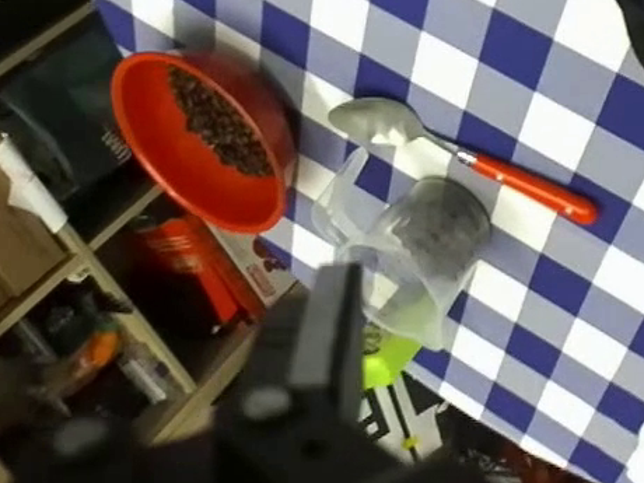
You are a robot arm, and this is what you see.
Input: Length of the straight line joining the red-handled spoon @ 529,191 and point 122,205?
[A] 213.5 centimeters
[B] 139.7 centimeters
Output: B
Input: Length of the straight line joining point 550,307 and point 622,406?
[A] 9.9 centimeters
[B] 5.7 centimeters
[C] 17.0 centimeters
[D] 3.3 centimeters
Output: A
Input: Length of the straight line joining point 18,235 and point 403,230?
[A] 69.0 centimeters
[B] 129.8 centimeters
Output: B
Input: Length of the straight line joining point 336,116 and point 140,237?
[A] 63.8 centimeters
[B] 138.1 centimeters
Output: B
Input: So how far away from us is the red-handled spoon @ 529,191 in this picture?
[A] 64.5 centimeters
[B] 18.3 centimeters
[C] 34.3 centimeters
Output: A
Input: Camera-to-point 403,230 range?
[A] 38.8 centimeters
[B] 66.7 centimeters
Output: B
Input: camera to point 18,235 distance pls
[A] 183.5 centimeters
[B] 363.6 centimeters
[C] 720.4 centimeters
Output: A
